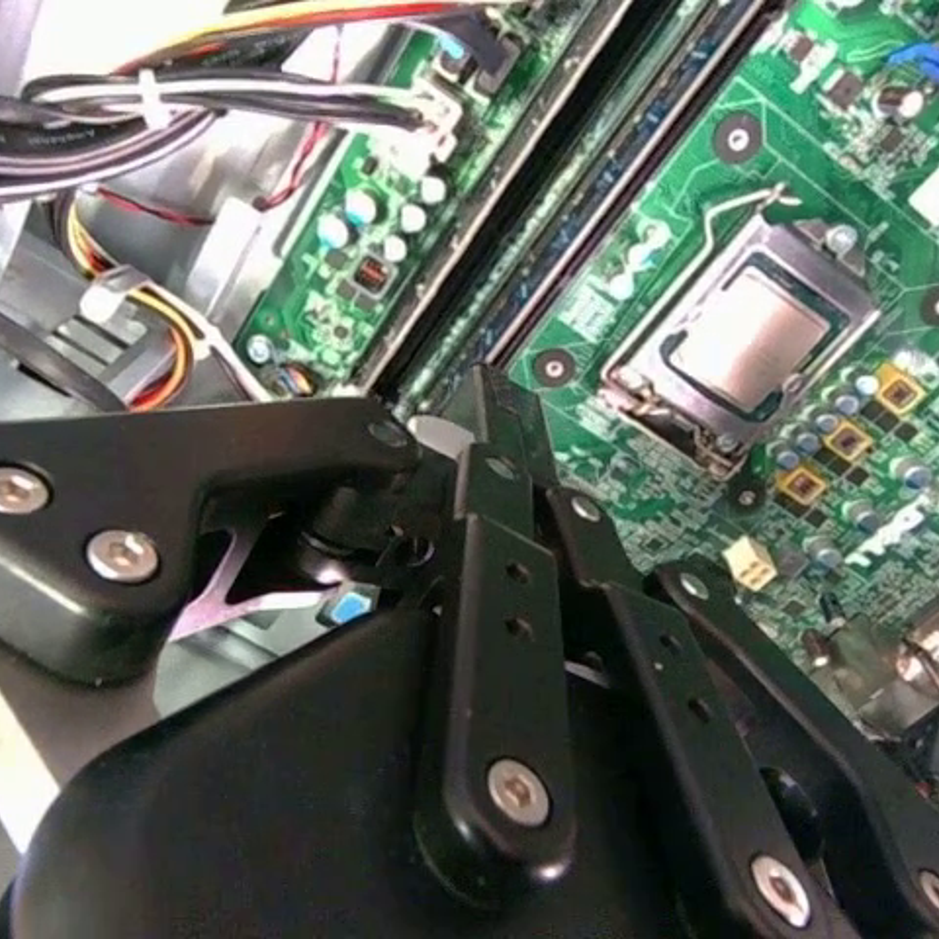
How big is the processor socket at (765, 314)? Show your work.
True size ≈ 6.6 cm
Opposite edges: (651, 429), (828, 252)
Size in pixels = sqrt((828 - 651)^2 + (429 - 252)^2) = 250 px
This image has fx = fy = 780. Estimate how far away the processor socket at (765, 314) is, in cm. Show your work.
Distance = focal length * true size / size in pixels = 780 * 6.6 / 250 = 20.6 cm
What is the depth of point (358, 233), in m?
0.207
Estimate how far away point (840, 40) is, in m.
0.179
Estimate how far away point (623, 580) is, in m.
0.116
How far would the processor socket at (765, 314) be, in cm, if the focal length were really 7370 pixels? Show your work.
Distance = focal length * true size / size in pixels = 7370 * 6.6 / 250 = 194.6 cm
